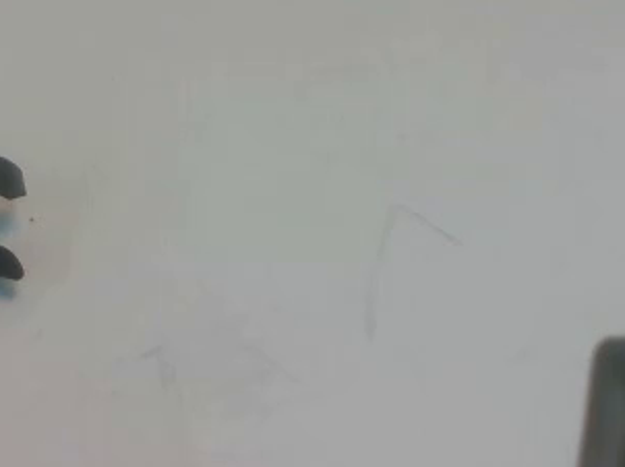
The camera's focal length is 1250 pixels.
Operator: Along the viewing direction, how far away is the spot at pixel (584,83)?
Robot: 387 millimeters from the camera.
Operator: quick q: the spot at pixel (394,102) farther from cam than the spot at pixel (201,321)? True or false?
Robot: True.
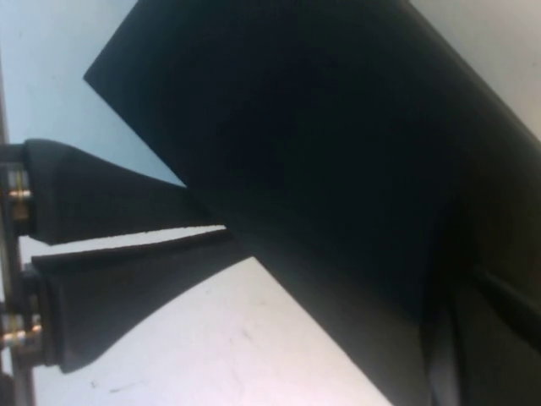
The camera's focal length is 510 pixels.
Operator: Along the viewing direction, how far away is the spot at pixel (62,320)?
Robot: 115 millimeters from the camera.
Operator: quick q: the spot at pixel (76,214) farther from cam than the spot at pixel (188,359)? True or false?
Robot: False.
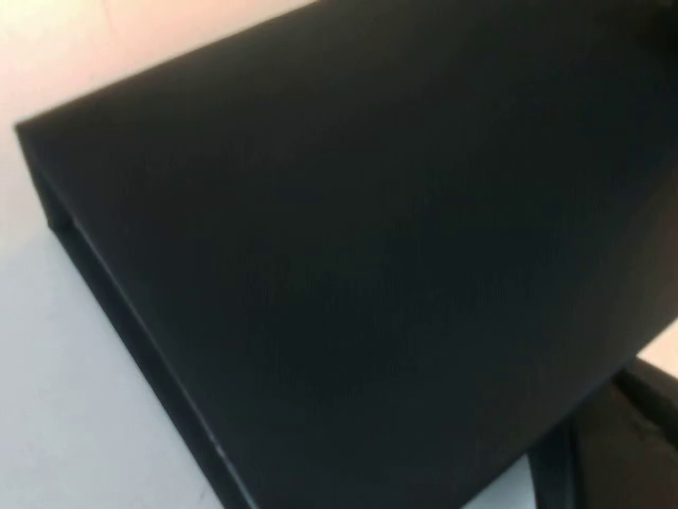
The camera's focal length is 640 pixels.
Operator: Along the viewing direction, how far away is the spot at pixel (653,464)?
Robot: 64 millimeters from the camera.
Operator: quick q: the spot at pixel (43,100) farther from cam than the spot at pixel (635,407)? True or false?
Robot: True.
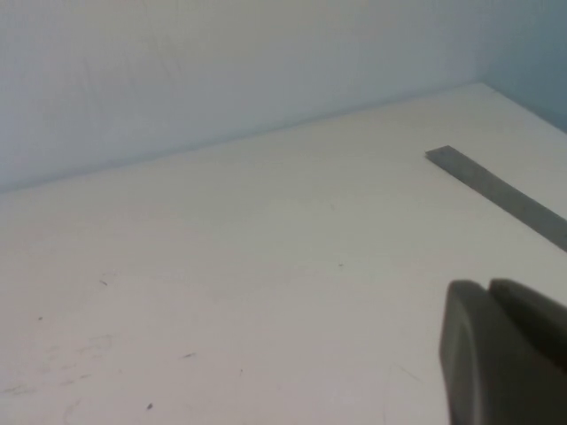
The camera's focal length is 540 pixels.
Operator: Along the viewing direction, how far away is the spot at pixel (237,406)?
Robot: 357 millimeters from the camera.
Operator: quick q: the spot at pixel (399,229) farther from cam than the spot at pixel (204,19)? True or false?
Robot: False.
